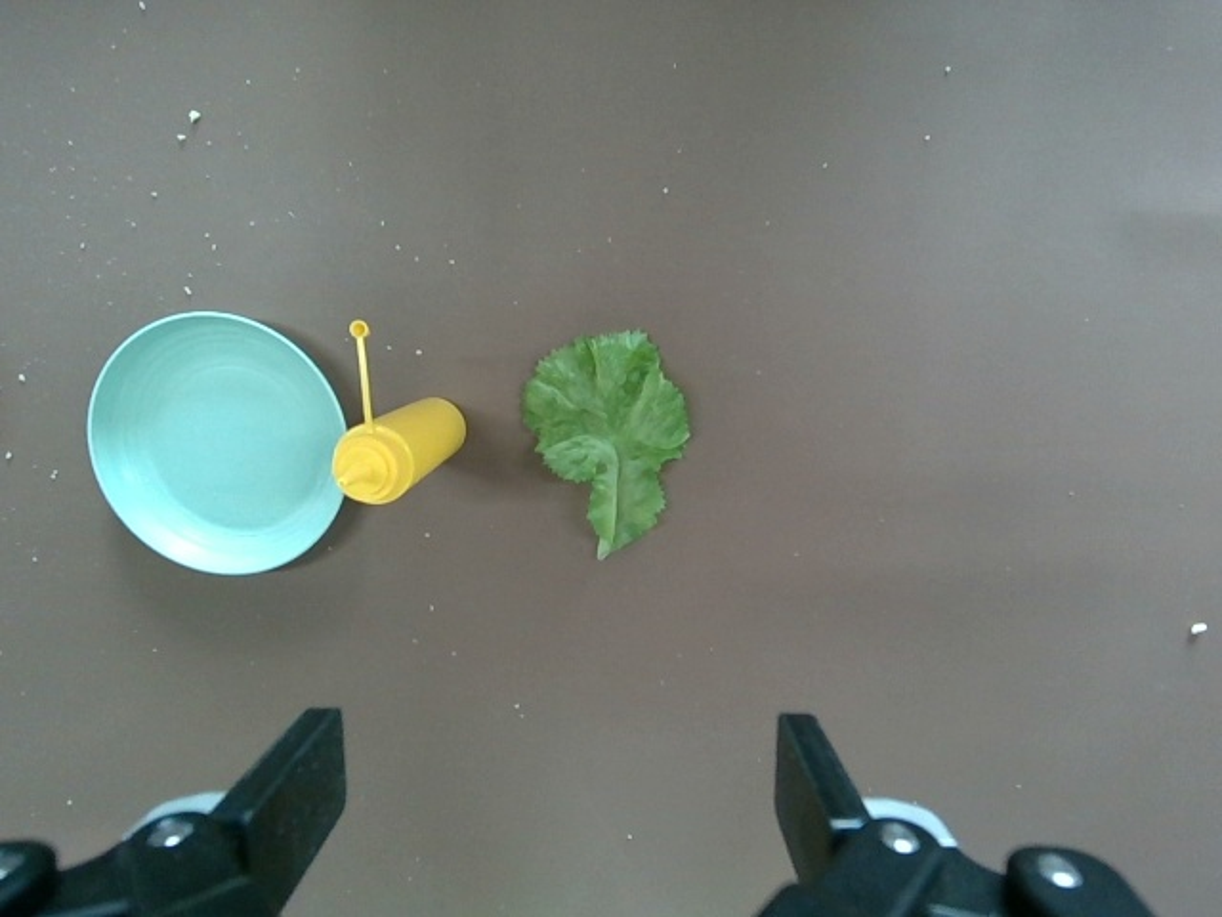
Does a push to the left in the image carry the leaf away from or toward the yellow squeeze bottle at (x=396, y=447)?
Toward.
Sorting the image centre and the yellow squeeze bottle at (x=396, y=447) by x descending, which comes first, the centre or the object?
The centre.
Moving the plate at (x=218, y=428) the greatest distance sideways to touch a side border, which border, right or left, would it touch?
Right.
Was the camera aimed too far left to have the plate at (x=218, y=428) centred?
No.
